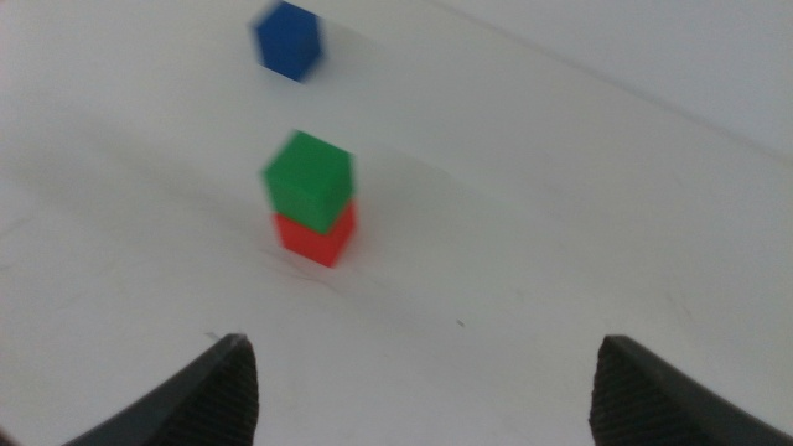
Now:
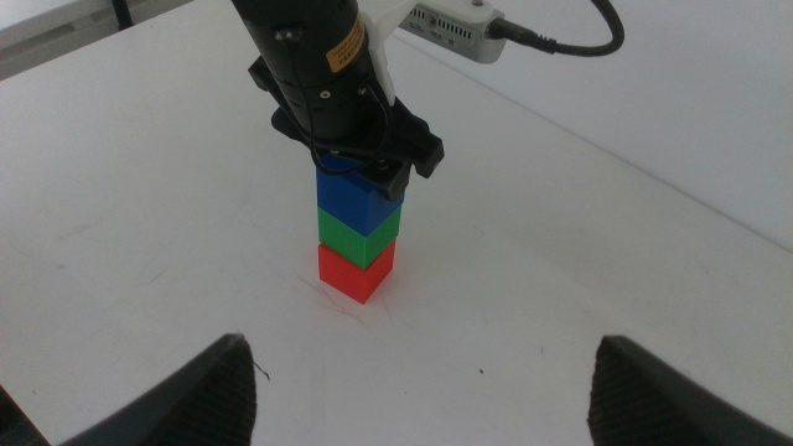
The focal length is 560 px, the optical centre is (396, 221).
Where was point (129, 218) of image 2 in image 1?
[69, 205]
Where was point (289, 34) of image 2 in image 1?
moved
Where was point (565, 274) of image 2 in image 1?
[539, 209]
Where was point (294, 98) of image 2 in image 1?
moved
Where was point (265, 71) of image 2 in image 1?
moved
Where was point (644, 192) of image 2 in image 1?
[615, 111]
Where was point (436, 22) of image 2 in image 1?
moved
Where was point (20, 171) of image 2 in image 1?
out of view
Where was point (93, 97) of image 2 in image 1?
[12, 72]
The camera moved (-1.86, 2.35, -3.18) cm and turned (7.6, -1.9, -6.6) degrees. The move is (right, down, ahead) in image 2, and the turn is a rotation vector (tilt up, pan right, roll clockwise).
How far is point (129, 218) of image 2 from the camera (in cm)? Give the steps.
In image 1: (69, 205)
Lens distortion: small
Without the rotation = (69, 205) rotated by (-7.6, 1.9, 6.6) degrees = (93, 243)
Parallax in x = 93 − 129 = -36 px
Pixels from centre = 93 − 396 = -303 px
Depth = (focal length × move right − pixels from centre × move ahead) ÷ parallax = (560 × (-1.86) − (-303) × (-3.18)) ÷ (-36) = (-1041.6 − 963.54) ÷ (-36) = -2005.14 ÷ (-36) = 55.7 cm
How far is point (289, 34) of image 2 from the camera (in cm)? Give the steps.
In image 1: it moved, so can't triangulate
Depth ≈ 24.8 cm
